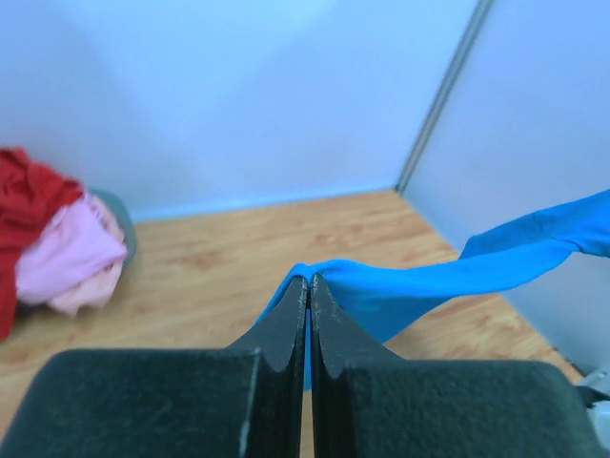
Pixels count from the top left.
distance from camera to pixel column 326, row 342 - 8.0 centimetres
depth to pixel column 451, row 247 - 105.0 centimetres
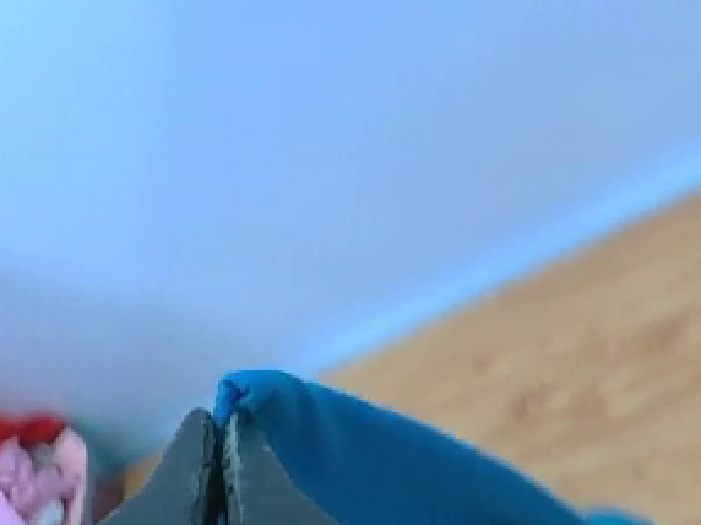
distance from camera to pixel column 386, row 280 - 95.9 centimetres
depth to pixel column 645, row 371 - 77.4 centimetres
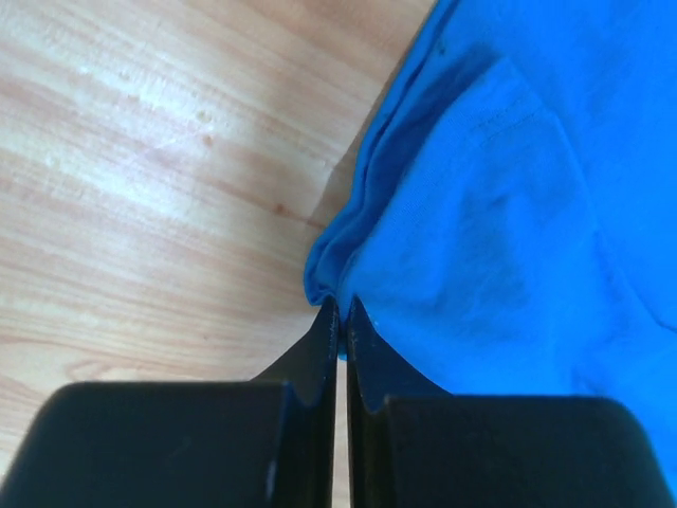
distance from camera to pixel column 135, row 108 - 11.4 centimetres
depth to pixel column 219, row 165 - 12.5 centimetres
